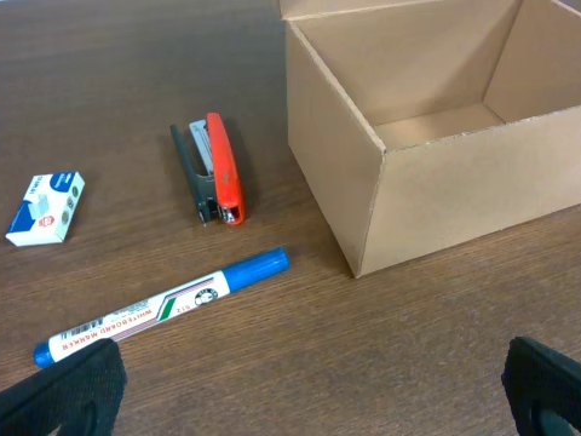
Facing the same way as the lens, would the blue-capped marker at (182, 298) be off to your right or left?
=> left
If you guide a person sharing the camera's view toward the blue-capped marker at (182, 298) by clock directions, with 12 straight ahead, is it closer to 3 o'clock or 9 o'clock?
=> 9 o'clock
